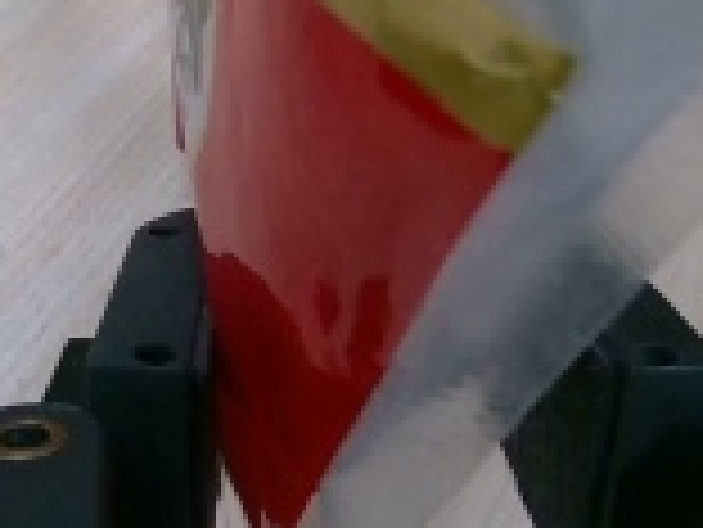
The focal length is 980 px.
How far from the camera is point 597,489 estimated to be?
0.084 meters

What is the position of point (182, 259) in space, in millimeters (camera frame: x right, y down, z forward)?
(-18, 0, 101)

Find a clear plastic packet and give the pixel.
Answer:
(403, 137)

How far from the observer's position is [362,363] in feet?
0.255

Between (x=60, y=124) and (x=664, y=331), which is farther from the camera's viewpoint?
(x=60, y=124)

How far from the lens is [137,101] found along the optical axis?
215 millimetres

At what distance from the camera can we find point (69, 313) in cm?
17.7

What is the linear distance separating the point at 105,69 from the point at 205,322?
0.468 ft

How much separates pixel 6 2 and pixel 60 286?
0.082 metres

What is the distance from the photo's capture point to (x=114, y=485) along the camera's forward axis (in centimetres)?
7.5

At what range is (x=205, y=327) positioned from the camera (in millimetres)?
90

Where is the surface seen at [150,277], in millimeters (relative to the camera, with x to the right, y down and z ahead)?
(-20, 1, 96)

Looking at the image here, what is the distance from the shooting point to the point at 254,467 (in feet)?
0.301

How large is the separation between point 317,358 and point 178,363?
0.012m

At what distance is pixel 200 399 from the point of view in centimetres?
8.2

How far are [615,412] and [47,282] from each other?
126mm

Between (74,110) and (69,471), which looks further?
(74,110)
